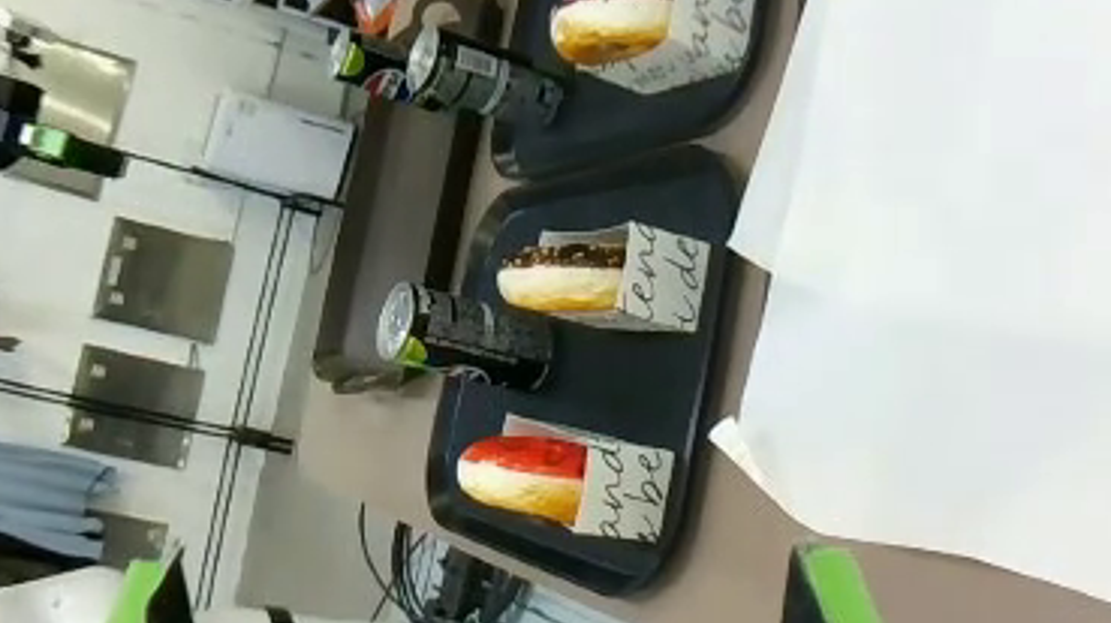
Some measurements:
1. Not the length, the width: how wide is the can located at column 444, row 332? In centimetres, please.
4.7 centimetres
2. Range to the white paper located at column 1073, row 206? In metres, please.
The camera is 0.369 metres from the white paper located at column 1073, row 206.
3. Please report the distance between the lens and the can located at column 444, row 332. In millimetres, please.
691 millimetres or so.
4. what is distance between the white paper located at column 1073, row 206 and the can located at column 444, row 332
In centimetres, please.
Roughly 40.8 centimetres in a straight line.
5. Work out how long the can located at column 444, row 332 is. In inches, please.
Around 4.7 inches long.
